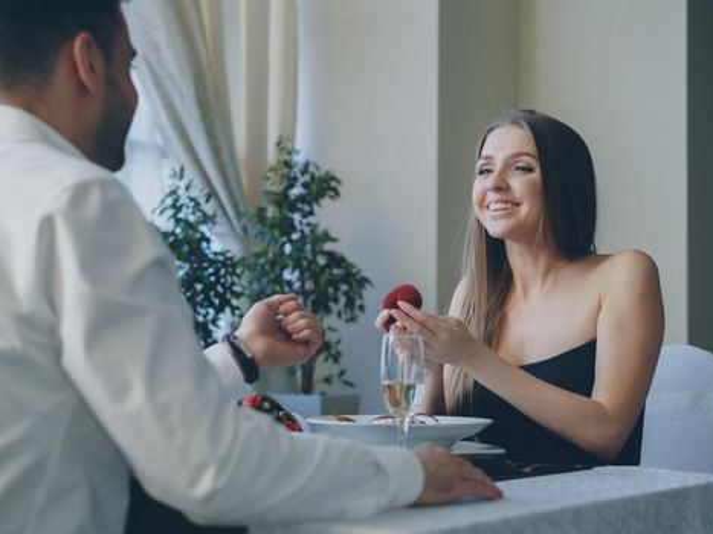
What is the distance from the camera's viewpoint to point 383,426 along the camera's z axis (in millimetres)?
1674

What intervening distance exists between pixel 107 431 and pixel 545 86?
3858 mm

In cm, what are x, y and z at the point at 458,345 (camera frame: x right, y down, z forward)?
(18, 14, 200)

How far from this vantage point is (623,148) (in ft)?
14.4

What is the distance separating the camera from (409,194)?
4.43 m

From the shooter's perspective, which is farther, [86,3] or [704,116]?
[704,116]

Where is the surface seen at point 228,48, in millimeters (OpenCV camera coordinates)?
(-545, -930, 4724)

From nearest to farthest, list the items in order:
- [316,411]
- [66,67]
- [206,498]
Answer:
1. [206,498]
2. [66,67]
3. [316,411]

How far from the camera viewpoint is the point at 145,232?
1.09 metres

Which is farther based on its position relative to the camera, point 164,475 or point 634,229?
point 634,229

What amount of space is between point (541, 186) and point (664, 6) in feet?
7.37

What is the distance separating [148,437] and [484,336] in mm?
1552

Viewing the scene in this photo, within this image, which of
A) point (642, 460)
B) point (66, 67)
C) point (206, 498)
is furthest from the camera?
point (642, 460)

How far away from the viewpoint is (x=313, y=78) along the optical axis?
15.6 feet

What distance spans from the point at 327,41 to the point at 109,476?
3.75 m

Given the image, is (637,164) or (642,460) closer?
(642,460)

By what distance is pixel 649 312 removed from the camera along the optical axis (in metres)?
2.19

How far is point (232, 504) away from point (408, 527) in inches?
7.5

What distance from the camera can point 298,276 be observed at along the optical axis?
166 inches

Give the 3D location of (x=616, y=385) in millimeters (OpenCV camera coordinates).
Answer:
(490, 223, 2102)

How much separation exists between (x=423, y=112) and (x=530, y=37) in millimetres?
696

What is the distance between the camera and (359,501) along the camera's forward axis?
116cm

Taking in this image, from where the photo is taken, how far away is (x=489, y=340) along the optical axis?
2509 millimetres
